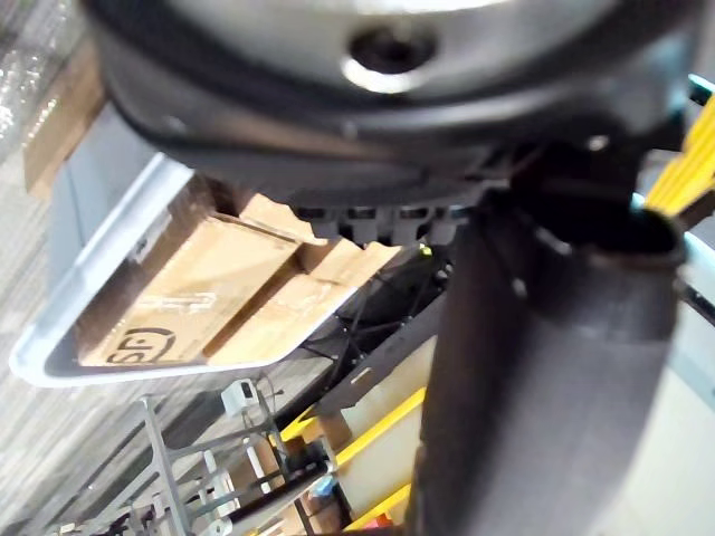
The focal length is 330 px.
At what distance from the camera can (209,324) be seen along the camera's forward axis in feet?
1.513

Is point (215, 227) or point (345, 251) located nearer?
point (215, 227)

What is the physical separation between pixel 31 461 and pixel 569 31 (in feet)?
7.527

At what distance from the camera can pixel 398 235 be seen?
91 millimetres

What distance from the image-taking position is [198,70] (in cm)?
4.4

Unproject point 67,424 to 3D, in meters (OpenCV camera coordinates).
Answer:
(-1.313, 0.584, 1.427)

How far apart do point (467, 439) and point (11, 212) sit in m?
1.015

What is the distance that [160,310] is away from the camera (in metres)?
0.393

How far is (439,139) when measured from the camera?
5.0 cm

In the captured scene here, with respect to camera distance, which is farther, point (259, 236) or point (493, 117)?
point (259, 236)

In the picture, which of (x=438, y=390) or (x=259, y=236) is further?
(x=259, y=236)

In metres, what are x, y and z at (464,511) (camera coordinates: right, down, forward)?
(0.018, 0.044, 0.066)

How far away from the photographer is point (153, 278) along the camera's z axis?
35.1cm

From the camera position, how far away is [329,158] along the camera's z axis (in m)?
0.055

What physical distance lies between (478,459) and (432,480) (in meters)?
0.019

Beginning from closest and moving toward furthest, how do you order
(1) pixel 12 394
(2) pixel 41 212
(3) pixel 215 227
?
(3) pixel 215 227 → (2) pixel 41 212 → (1) pixel 12 394

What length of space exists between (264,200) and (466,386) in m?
0.321

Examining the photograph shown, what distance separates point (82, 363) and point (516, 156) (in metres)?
0.519

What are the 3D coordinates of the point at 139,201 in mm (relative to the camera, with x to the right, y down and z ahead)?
(-203, -76, 289)

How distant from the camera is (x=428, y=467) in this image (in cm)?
7.6

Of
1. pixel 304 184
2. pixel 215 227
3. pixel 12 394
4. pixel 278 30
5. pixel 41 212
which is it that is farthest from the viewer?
pixel 12 394

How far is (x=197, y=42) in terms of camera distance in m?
0.042

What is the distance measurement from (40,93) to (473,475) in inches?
30.82
